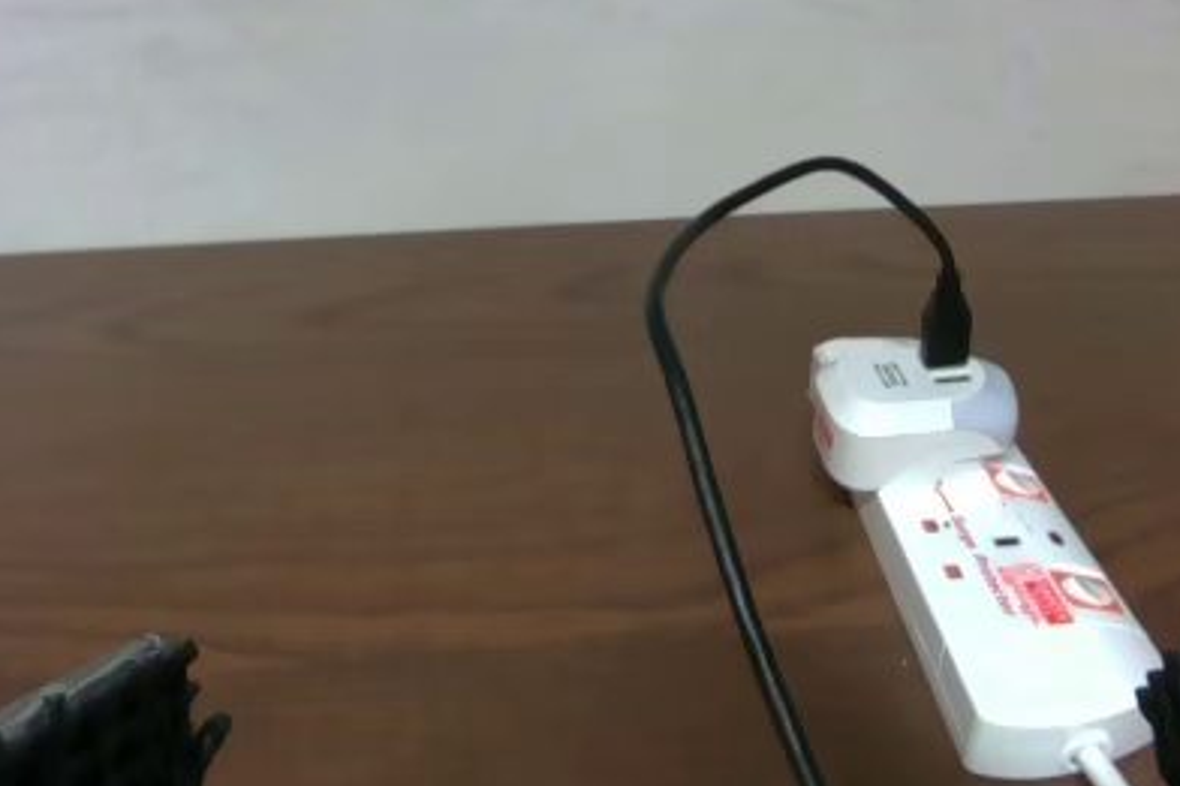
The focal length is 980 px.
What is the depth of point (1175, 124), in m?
0.608
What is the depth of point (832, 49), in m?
0.563
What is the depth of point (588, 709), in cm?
29.6
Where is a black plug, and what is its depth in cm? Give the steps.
Pixel: (949, 314)
Edge pixels: (946, 269), (946, 365)
Size in the image = 365 − 269 = 96 px
Physical size ≈ 3.4 cm
Depth = focal length × physical size / size in the image = 980 × 3.4 / 96 = 34.7 cm
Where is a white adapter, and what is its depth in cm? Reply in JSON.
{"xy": [1030, 642], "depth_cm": 28.2}
